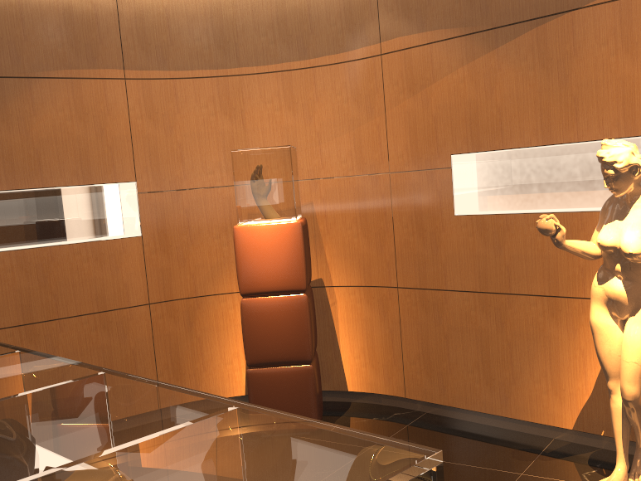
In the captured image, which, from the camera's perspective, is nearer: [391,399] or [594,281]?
[594,281]

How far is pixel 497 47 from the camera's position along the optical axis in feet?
15.0

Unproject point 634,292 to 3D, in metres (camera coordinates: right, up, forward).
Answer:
(1.51, -0.25, 3.51)

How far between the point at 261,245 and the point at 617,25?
8.23 ft

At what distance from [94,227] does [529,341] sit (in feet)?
10.2

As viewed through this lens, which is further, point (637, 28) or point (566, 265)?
point (566, 265)

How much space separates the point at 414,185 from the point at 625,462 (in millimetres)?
2279

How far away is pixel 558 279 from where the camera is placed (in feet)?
14.6

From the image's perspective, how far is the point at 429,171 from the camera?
5.04 m

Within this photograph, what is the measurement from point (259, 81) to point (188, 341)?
2.07 meters

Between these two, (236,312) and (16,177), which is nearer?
(16,177)

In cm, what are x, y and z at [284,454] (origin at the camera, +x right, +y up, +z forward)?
(-7, -42, 142)

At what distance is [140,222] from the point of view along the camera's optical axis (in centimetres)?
550

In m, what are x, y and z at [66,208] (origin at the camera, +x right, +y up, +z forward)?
(-1.78, 0.22, 5.20)

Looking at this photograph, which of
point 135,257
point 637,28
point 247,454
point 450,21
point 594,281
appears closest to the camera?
point 247,454

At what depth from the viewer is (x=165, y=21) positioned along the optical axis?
218 inches

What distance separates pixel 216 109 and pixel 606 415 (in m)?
3.49

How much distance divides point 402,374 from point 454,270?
37.2 inches

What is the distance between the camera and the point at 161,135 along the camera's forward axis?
5558mm

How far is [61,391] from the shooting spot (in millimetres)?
2048

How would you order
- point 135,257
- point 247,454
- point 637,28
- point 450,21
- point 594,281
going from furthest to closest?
point 135,257 → point 450,21 → point 637,28 → point 594,281 → point 247,454

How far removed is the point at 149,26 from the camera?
549cm

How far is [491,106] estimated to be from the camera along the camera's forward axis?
4.64 metres
